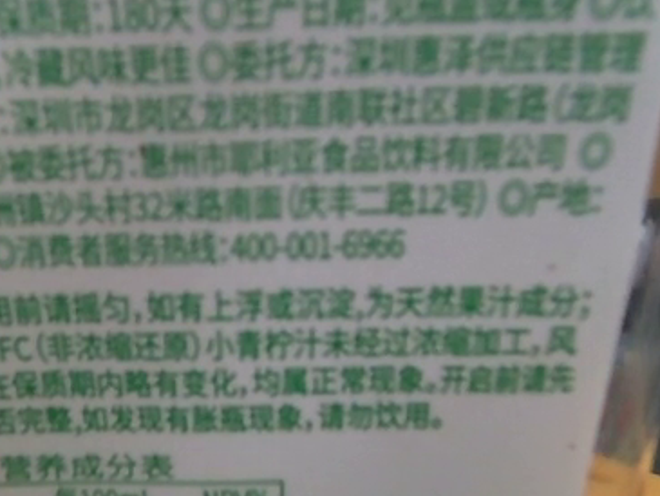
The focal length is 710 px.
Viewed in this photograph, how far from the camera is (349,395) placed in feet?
0.172

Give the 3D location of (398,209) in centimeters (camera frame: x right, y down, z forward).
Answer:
(0.4, -0.3, 4.8)

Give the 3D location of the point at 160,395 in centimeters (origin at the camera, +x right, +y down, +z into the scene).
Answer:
(-1.2, 1.1, 5.1)

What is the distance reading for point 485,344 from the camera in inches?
2.05

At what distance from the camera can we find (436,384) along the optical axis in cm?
5.3

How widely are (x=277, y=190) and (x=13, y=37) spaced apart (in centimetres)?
1.9

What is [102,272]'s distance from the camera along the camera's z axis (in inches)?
1.86

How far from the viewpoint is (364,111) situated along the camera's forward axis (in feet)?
0.148

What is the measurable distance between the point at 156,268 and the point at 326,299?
0.039ft

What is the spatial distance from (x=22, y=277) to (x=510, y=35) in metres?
0.036

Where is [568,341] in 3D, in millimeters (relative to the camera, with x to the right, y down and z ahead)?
(17, 6, 53)

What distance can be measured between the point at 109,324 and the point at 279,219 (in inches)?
0.56

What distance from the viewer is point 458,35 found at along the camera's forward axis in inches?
1.73

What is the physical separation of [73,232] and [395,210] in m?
0.022

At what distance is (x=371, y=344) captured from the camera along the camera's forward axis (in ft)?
0.168

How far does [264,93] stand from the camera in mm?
44

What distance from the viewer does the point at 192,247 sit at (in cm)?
4.7
